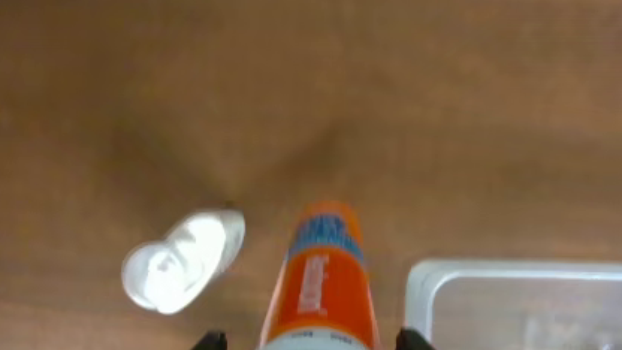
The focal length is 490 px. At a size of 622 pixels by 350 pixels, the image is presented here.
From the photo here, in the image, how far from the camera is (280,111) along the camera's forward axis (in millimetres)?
372

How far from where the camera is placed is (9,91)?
1.243 ft

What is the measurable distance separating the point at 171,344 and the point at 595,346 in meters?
0.319

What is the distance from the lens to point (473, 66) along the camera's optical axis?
0.371m

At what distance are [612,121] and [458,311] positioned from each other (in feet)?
0.613

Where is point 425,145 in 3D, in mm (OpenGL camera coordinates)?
(87, 22, -368)

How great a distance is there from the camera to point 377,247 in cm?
36.4

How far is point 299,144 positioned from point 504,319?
0.202m

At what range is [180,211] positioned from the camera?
0.369m

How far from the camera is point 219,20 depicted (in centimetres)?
37.8

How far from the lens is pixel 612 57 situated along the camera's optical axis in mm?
369

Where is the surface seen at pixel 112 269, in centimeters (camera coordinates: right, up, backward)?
(-15.0, -7.2, -36.8)

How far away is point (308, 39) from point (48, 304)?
283 millimetres

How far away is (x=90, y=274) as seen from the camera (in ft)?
1.209

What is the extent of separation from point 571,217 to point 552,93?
0.314 feet

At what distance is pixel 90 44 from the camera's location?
38.0cm

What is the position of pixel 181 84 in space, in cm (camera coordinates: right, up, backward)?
(-9.9, 6.9, -37.5)

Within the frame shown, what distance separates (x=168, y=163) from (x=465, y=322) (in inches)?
10.00
